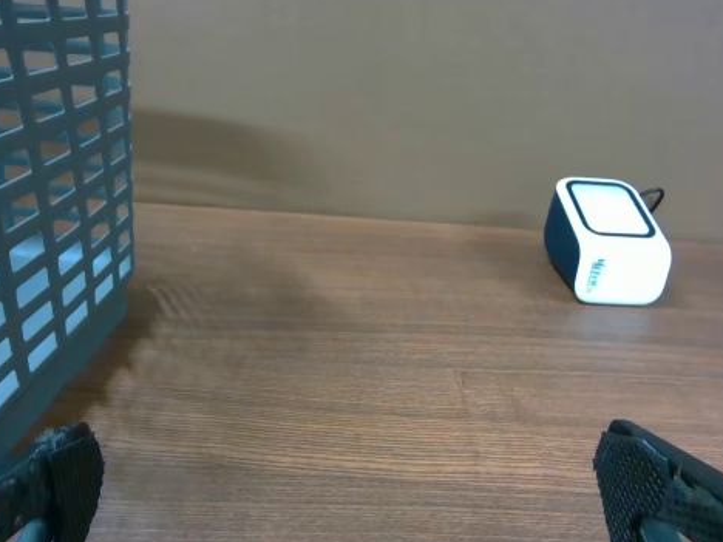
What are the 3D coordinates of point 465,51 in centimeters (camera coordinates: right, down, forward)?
(11.2, -23.7, 54.1)

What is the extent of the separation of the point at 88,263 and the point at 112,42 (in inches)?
5.65

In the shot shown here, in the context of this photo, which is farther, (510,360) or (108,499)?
(510,360)

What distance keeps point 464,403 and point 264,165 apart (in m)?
0.385

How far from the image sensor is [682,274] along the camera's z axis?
55.7cm

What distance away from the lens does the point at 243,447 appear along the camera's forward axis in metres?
0.307

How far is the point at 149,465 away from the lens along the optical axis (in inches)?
11.44

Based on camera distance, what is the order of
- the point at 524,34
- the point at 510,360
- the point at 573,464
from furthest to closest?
the point at 524,34 → the point at 510,360 → the point at 573,464

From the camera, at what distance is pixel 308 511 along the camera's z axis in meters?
0.273

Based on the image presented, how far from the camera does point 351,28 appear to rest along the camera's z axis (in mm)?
530

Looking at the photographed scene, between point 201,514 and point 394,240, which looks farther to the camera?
point 394,240

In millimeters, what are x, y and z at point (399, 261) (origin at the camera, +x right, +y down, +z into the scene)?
(40, -10, 535)

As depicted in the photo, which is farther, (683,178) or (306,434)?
(683,178)

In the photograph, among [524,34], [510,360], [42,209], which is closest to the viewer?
[42,209]

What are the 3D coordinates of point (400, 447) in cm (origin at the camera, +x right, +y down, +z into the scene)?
(2.5, 11.2, 31.8)

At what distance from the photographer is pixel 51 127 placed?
10.31 inches

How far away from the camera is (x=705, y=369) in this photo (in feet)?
1.346

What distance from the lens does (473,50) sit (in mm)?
540

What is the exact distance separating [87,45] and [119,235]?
0.135m

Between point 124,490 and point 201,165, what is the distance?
421 millimetres

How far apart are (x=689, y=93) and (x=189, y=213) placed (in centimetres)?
58.9

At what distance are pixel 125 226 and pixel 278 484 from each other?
0.222 meters

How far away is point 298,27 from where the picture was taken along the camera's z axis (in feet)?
1.739
